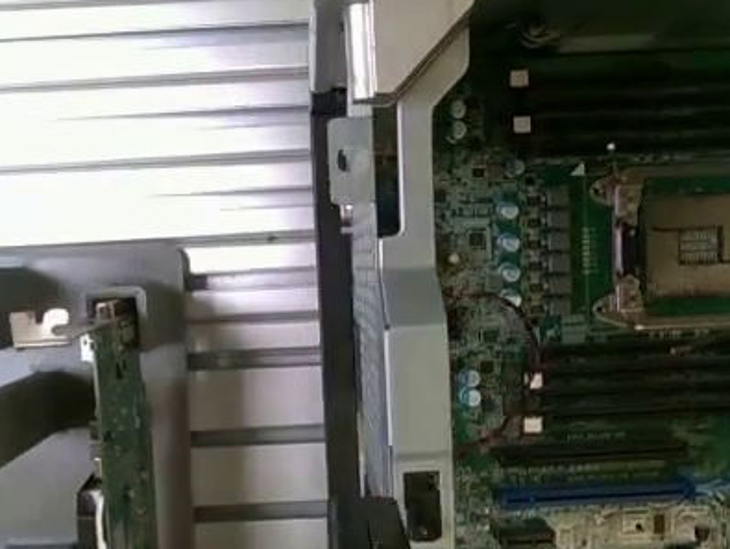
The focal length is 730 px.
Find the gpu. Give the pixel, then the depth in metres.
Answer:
(121,461), 0.291 metres

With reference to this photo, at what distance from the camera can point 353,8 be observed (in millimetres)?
202

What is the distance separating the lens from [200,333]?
361 mm

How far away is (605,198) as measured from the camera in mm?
352

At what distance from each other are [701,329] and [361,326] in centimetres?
17.5

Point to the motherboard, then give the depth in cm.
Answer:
[586,426], 35.3 cm

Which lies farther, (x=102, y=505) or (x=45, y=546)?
(x=45, y=546)

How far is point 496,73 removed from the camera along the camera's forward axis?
0.345m

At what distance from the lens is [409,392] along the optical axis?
195 millimetres

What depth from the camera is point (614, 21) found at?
1.043 ft

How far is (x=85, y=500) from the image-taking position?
277mm

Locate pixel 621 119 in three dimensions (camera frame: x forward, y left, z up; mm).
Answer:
(352, -119, 72)

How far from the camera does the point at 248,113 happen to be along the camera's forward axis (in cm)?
36.1

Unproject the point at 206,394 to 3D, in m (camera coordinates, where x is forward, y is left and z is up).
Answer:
(0.361, 0.081, -0.061)

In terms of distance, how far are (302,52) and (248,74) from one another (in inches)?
1.11

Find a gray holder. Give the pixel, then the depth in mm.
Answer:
(69, 280), 350 mm

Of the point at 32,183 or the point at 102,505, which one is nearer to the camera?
the point at 102,505

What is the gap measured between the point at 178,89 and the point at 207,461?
0.612 feet
